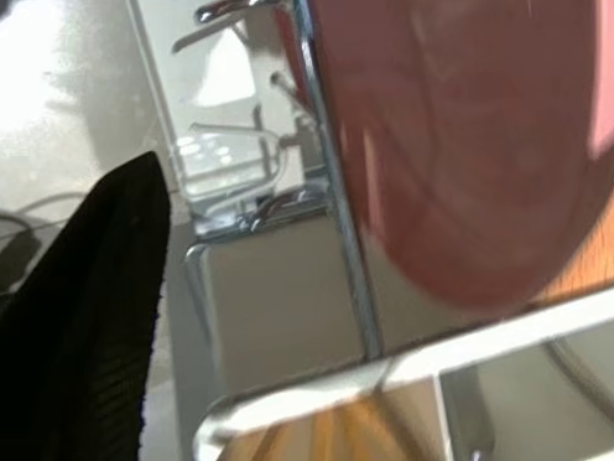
Seen from the camera, the point at (336, 368) lies at a depth of 29.1 cm.
The camera's distance to the point at (541, 387) comes out to 34.0 cm.
From the viewpoint of this photo, the point at (474, 409) is 33.3 cm away.
The vector from the point at (541, 387) to the point at (102, 96) has a length of 56.8 cm.
Seen from the camera, the point at (102, 96) lies at a depth of 78.5 cm.
